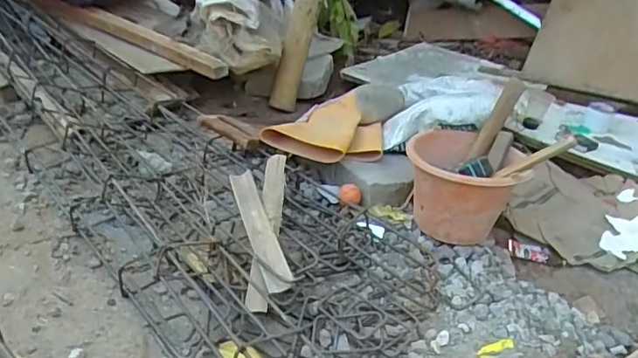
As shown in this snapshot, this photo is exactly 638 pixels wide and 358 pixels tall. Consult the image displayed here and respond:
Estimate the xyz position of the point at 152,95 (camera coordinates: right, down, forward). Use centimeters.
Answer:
(-45.6, -22.9, 143.4)

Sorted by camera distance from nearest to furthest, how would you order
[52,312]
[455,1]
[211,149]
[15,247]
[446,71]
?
[52,312], [15,247], [211,149], [446,71], [455,1]

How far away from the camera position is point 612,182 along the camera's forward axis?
4.196 ft

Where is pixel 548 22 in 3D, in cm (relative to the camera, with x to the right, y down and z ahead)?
(78.3, -53.6, 178.6)

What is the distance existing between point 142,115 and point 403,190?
0.714 m

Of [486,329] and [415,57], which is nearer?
[486,329]

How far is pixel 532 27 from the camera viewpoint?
7.345 feet

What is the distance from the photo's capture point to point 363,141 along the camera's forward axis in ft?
4.070

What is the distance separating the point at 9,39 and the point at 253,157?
3.293 ft

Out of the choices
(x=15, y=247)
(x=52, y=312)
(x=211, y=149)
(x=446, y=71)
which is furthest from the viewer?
(x=446, y=71)

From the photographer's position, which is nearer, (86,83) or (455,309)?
(455,309)

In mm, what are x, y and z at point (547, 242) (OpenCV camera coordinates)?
(484, 134, 1109)

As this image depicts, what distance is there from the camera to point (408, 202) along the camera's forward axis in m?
1.165

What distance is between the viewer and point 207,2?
1.377 metres

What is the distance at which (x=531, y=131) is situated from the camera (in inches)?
56.50

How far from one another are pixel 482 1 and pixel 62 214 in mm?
1723

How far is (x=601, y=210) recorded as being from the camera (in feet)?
3.985

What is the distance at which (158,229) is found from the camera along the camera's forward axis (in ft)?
3.491

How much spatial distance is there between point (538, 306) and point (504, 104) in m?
0.424

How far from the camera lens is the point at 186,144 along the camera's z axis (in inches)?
52.88

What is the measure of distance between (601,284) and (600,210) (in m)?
0.240

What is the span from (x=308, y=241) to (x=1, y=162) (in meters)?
0.795

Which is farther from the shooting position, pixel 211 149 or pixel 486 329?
pixel 211 149
